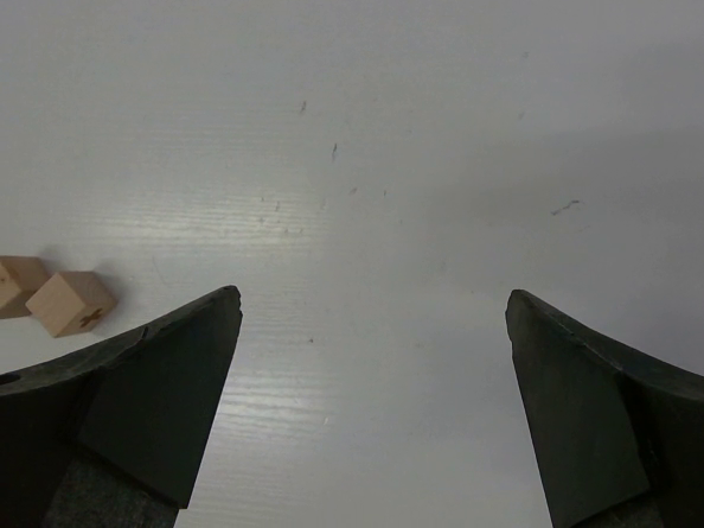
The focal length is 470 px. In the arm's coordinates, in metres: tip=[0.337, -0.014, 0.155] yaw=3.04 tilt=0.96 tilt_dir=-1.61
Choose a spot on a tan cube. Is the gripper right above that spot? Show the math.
Tan cube: at (69, 305)
Where the gripper would land: (404, 289)
Offset right in the image ≈ -0.202 m
Offset up in the image ≈ -0.010 m
Image right, in the arm's axes = (cos(yaw), sin(yaw)) = (cos(3.04), sin(3.04)) = (-0.995, 0.101)
Image up, in the arm's axes = (-sin(yaw), cos(yaw)) = (-0.101, -0.995)
Move = offset right × image right + offset up × image up = -0.202 × (-0.995, 0.101) + (-0.010) × (-0.101, -0.995) = (0.202, -0.010) m
Target = tip + move = (0.337, -0.014) + (0.202, -0.010) = (0.539, -0.024) m
Length of the move = √(0.202² + (-0.010)²) = 0.202 m
Lined up (within 0.02 m)? 0.202 ≥ 0.02, so no
